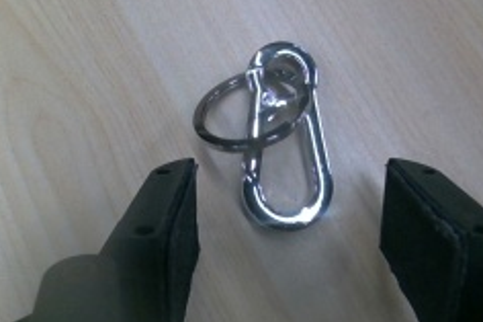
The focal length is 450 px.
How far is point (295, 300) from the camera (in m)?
0.11
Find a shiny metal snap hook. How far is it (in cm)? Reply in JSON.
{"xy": [283, 64], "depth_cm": 12.2}
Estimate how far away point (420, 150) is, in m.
0.12
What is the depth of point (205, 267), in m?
0.12
